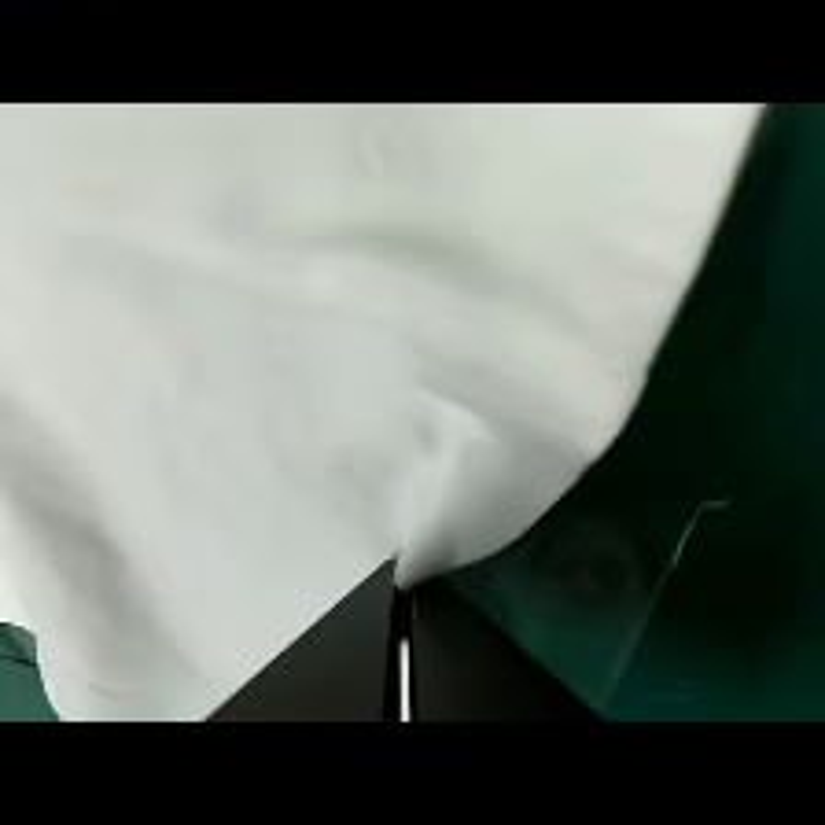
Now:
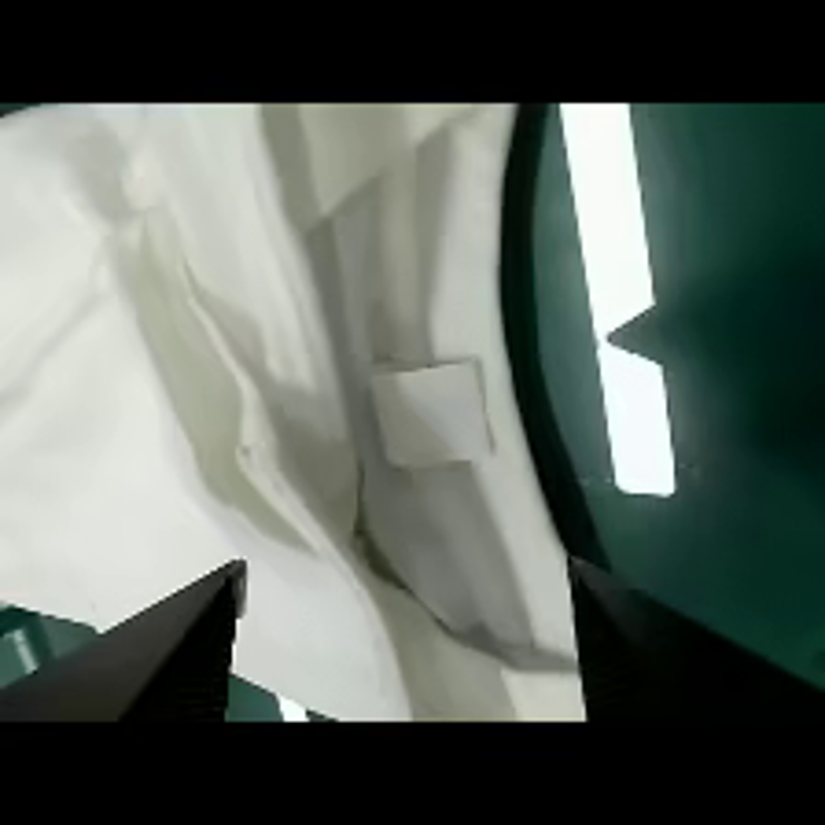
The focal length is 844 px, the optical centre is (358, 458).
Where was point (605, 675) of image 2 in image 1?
on the gripper
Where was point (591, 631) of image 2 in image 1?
on the gripper
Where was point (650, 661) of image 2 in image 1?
on the gripper
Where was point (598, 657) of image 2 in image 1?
on the gripper
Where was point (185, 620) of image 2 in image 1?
on the gripper
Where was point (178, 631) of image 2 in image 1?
on the gripper
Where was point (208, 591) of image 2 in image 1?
on the gripper
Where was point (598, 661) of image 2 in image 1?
on the gripper
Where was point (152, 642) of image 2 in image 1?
on the gripper
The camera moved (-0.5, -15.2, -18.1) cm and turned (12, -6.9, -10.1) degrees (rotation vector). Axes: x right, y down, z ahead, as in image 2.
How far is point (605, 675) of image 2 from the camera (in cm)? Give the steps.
In image 1: it moves with the camera, so can't triangulate
Depth ≈ 14.4 cm
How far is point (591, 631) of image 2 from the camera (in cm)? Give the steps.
In image 1: it moves with the camera, so can't triangulate
Depth ≈ 15.1 cm
